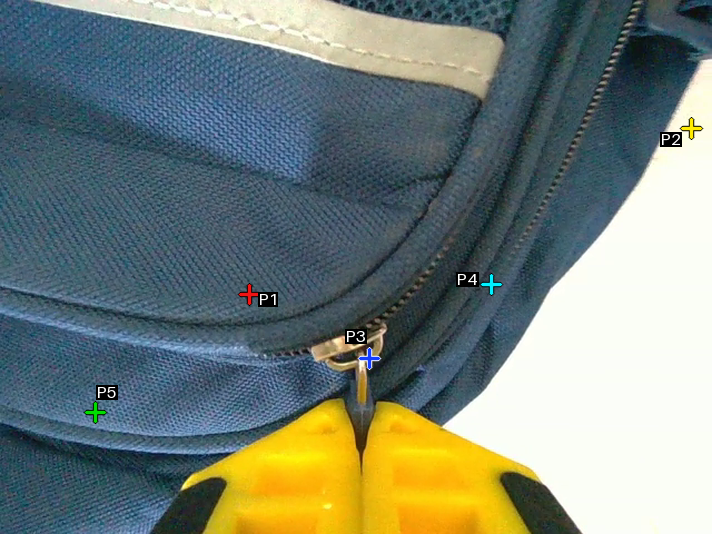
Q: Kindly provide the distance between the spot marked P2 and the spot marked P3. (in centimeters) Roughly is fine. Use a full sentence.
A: The Euclidean distance from the spot marked P2 to the spot marked P3 measures 19 centimetres.
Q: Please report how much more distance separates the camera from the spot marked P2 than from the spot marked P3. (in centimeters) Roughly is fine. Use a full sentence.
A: The difference in camera distance, the spot marked P2 minus the spot marked P3, is 10 centimetres.
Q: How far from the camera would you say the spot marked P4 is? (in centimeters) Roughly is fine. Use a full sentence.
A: The camera depth at the spot marked P4 is 10 centimetres.
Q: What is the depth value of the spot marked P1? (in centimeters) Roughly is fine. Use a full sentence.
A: The distance between the lens and the spot marked P1 is 7 centimetres.
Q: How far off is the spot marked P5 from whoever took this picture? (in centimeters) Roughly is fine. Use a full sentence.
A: By my estimate, the spot marked P5 is 9 centimetres from the camera.
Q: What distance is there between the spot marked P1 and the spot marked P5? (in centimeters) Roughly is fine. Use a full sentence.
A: The distance of the spot marked P1 from the spot marked P5 is about 5 centimetres.
